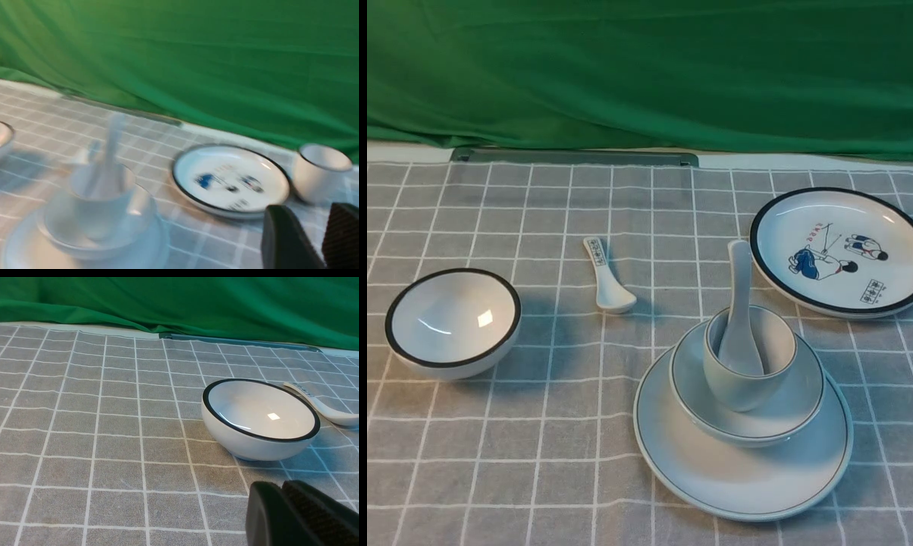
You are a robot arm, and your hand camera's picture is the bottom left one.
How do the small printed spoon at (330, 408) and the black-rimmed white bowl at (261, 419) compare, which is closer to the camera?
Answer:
black-rimmed white bowl
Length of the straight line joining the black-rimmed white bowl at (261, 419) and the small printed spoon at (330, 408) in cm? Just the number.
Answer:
13.7
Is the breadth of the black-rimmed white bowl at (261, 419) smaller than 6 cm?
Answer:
No
